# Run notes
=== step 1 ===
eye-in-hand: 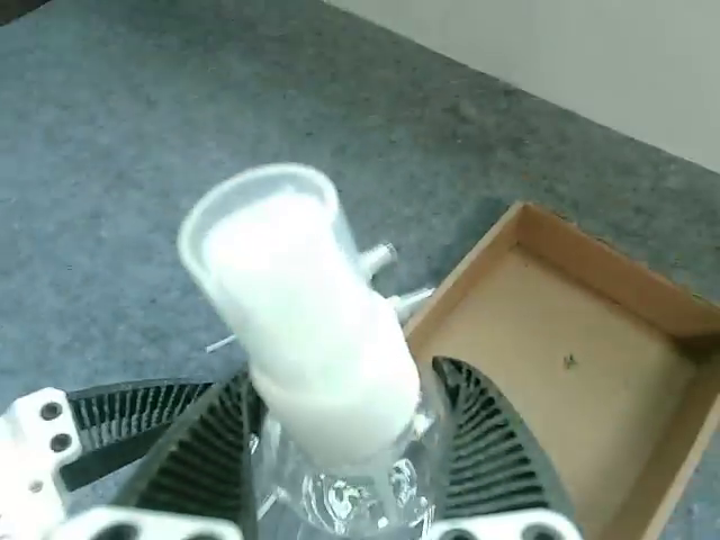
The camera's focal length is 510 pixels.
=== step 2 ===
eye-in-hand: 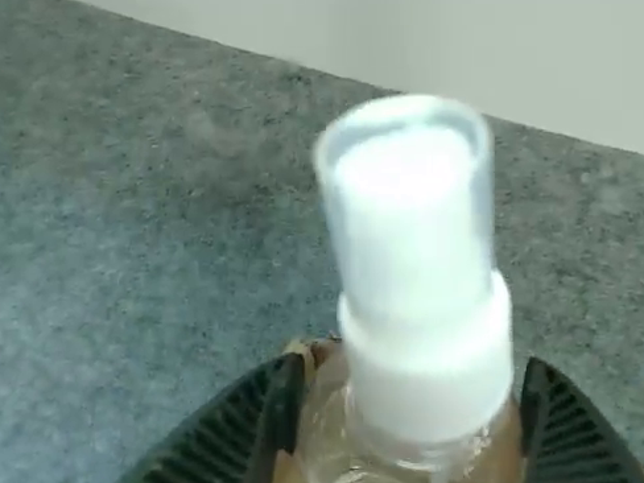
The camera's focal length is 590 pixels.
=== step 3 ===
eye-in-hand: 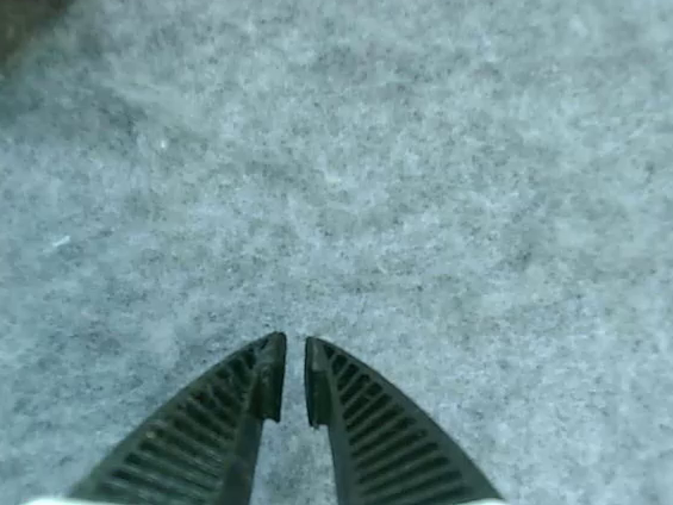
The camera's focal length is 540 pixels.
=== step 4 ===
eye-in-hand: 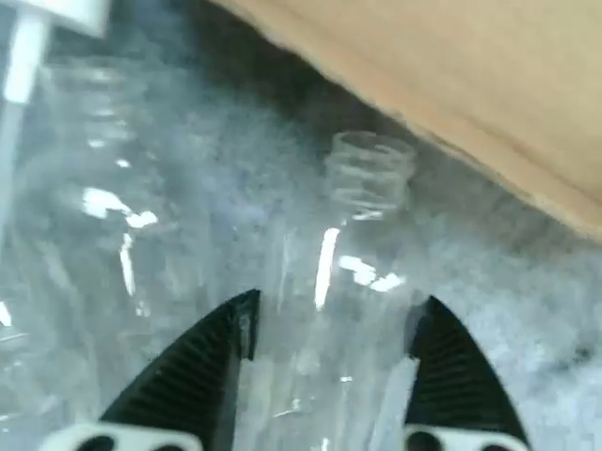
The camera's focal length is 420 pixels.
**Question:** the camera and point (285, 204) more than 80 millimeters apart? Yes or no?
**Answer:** Yes.

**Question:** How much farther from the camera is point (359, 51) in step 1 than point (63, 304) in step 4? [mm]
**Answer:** 352 millimeters.

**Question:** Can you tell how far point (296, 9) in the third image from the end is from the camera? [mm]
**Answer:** 273 millimeters.

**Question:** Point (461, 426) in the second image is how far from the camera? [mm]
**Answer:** 105 millimeters.

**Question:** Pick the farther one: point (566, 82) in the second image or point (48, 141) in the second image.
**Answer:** Point (48, 141) in the second image.

